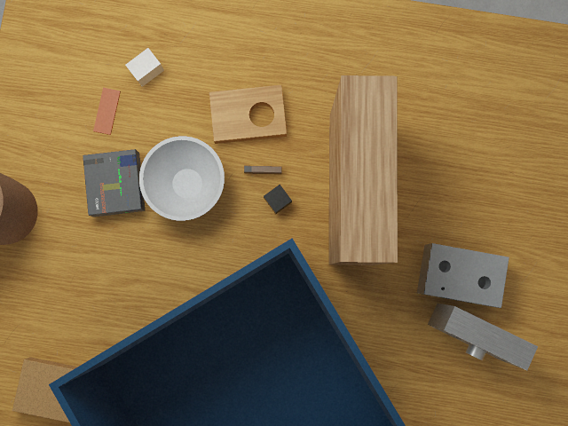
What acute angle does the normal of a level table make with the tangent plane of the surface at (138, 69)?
~90°
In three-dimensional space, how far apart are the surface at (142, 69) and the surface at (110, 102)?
~7 cm
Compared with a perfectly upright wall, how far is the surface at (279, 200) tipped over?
~90°
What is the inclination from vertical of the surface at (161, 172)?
~32°
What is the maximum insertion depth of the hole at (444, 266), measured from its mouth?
~2 cm
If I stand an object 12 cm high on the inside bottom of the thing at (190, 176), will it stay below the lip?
no
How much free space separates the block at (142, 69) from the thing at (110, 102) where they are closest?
~3 cm
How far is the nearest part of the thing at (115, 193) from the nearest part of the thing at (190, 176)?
~2 cm
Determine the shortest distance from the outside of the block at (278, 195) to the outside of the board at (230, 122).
~7 cm
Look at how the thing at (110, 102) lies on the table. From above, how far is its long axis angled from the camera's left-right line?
~79°
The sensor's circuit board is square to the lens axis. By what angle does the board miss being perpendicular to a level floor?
~85°
